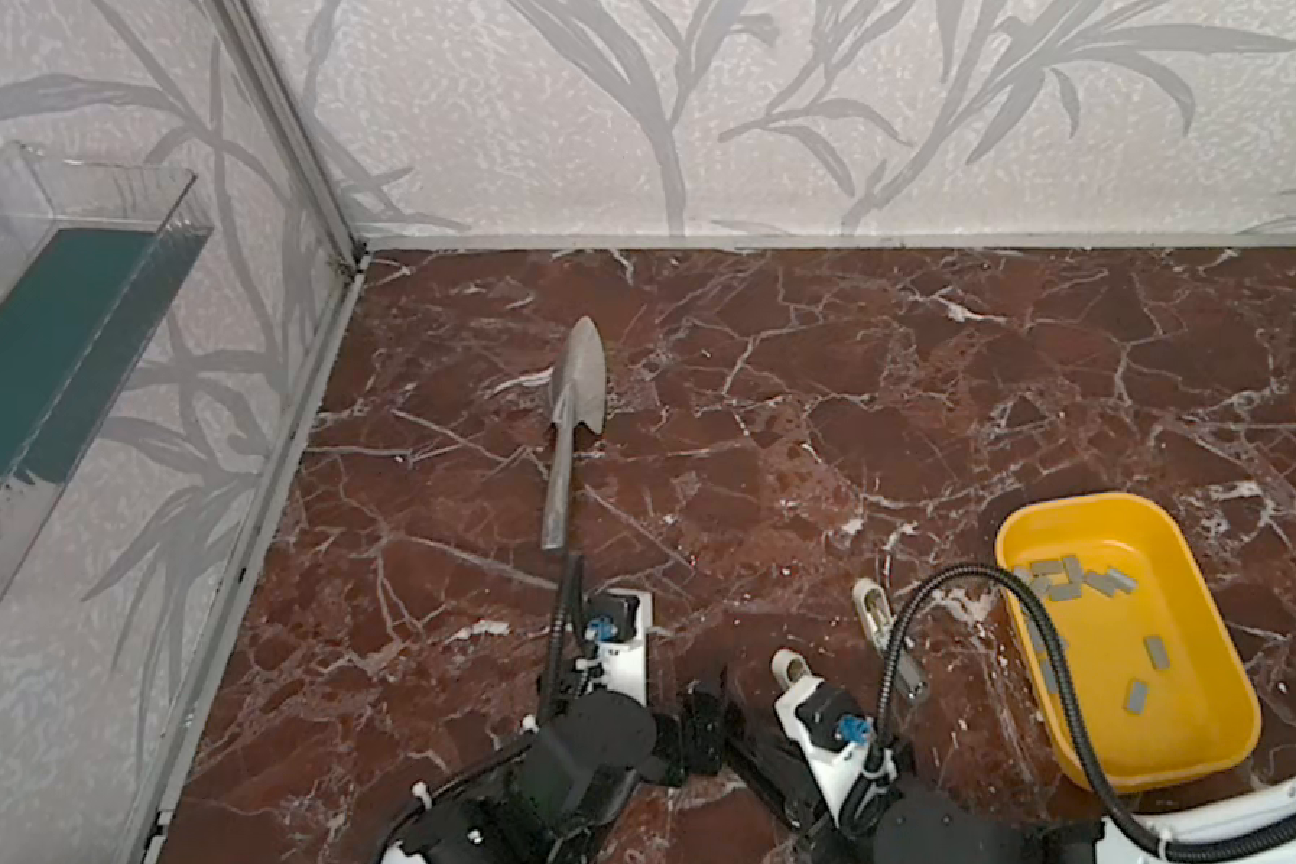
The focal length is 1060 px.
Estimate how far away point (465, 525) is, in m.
1.009
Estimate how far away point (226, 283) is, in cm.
104.5
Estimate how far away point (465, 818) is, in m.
0.647
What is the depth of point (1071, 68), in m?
1.109
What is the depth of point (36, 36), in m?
0.789
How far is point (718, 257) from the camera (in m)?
1.230
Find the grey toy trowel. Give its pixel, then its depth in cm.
(581, 403), 107.2 cm
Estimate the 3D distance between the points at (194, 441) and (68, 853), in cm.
34.4
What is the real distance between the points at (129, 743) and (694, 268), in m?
0.691
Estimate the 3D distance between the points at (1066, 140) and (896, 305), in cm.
26.3
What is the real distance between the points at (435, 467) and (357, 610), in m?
0.156
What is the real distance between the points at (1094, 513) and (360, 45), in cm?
84.5
